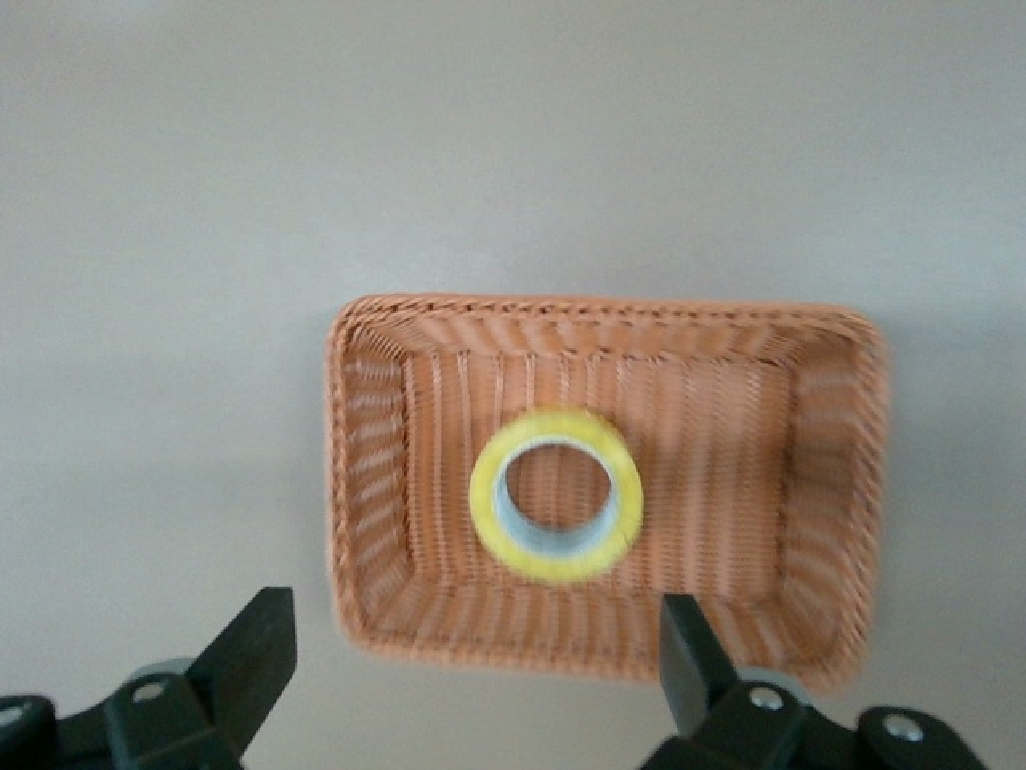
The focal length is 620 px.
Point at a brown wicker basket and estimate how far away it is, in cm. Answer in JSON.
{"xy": [746, 408], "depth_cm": 42.9}
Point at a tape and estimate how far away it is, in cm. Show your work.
Pixel: (542, 554)
Opposite edges: (468, 496), (642, 496)
Apparent size = 642 - 468 = 174 px
Physical size ≈ 11.3 cm
Depth = focal length × physical size / apparent size = 620 × 11.3 / 174 = 40.3 cm
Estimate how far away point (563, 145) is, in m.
0.428
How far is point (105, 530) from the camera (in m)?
0.499
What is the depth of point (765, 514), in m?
0.435
